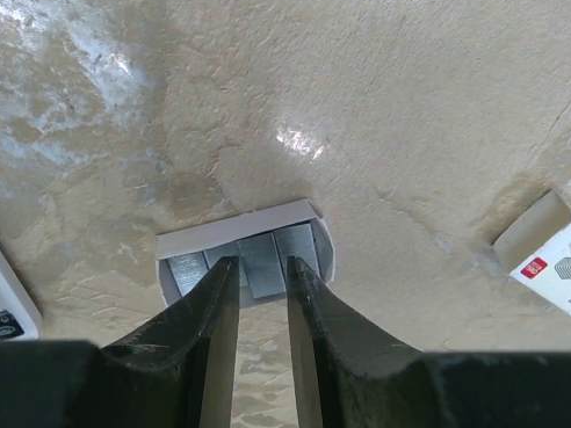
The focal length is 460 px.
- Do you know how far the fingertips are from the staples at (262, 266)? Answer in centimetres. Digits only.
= 0.4
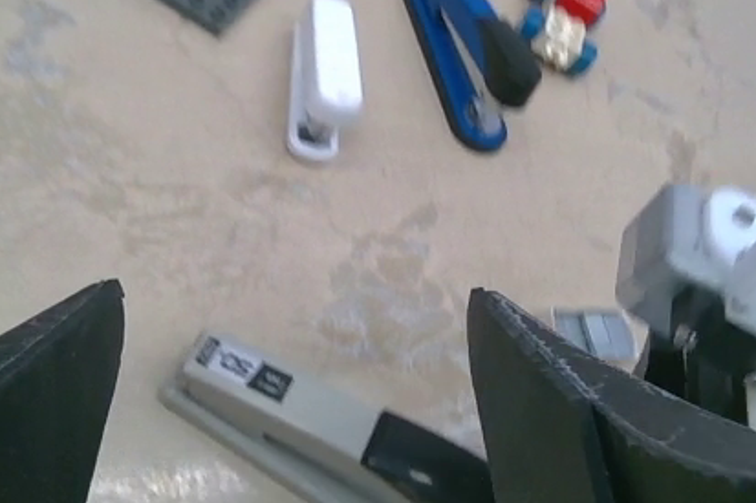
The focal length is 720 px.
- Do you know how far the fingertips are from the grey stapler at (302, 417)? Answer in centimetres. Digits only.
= 15.0
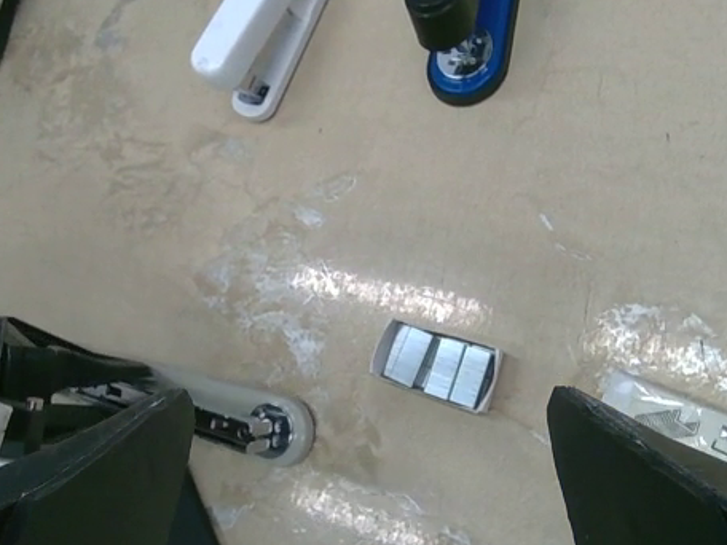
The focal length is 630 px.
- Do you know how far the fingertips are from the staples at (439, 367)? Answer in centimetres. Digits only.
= 14.1
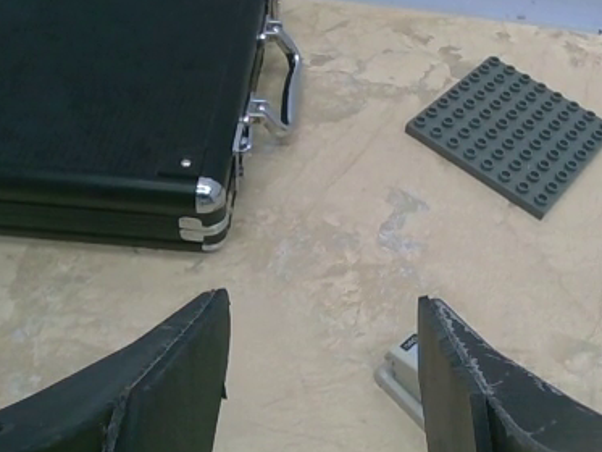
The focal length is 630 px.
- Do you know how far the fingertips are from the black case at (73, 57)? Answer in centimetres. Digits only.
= 35.9
